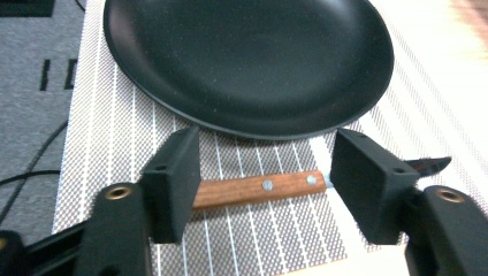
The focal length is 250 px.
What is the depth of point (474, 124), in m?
0.20
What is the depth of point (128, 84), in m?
0.17
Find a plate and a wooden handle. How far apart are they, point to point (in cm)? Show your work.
Plate: pixel (248, 59), depth ≈ 19.3 cm
Wooden handle: pixel (259, 188), depth ≈ 14.0 cm
Offset in the image plane ≈ 8.9 cm
Depth offset = 19.3 − 14.0 = 5.3 cm
Distance = √(offset in the image plane² + depth offset²) = √(8.9² + 5.3²) = 10.4 cm
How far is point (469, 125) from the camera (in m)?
0.20
